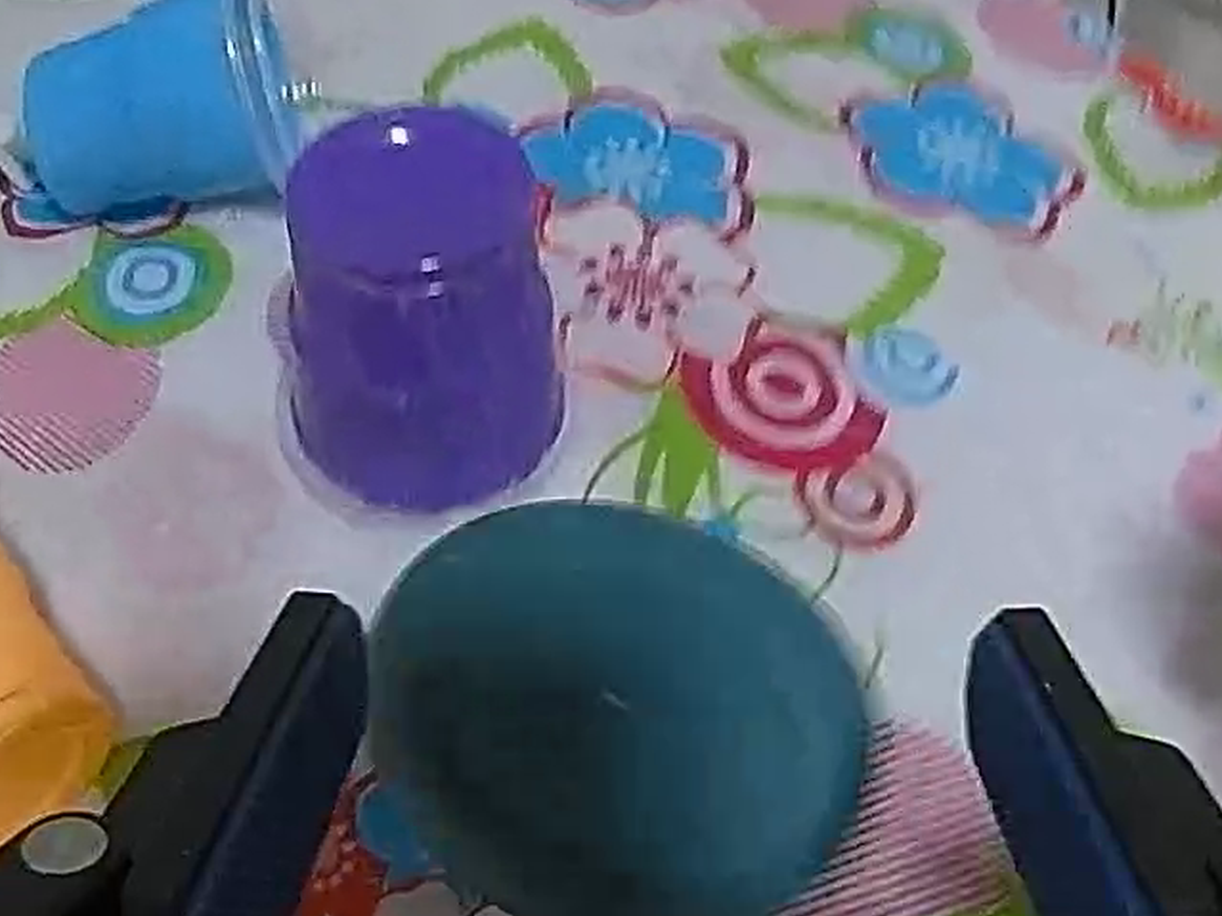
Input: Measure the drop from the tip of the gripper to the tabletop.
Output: 12.0 centimeters.
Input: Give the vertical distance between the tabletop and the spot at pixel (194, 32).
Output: 6.4 centimeters.
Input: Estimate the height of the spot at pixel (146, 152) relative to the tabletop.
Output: 3.4 centimeters.
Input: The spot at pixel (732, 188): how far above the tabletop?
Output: 0.0 centimeters.
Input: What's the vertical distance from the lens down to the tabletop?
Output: 23.8 centimeters.
